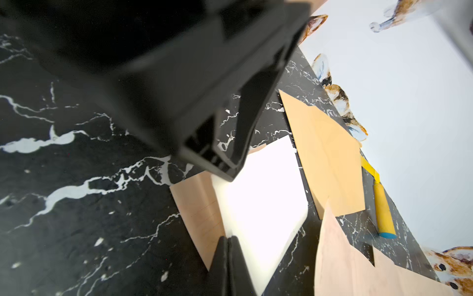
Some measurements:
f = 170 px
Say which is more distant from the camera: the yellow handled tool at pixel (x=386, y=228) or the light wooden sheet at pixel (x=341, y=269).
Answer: the yellow handled tool
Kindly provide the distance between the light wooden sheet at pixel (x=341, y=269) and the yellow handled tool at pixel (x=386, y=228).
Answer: 20.5 centimeters
